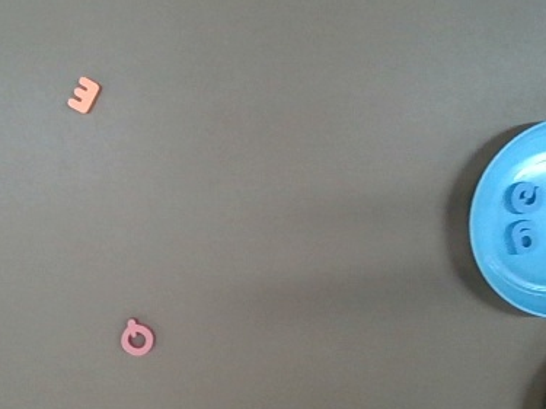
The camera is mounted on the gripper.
<question>how far is point (x=444, y=38) from point (x=143, y=19) in real life
I need it in cm. Roughly is fine. Format: JSON</question>
<answer>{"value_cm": 29}</answer>
<question>What's the distance from my viewpoint to point (x=431, y=179)? I need it in cm. Roughly is fine. Format: JSON</question>
<answer>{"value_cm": 59}</answer>
<question>What depth does the camera see point (x=444, y=38) at? I need it in cm. Roughly is fine. Format: JSON</question>
<answer>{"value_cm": 57}</answer>
<question>how far apart point (x=239, y=335) and point (x=341, y=12)
I need it in cm. Roughly is fine. Format: JSON</question>
<answer>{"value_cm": 33}</answer>
<question>Depth to point (x=414, y=82), please. I need it in cm. Roughly is fine. Format: JSON</question>
<answer>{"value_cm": 57}</answer>
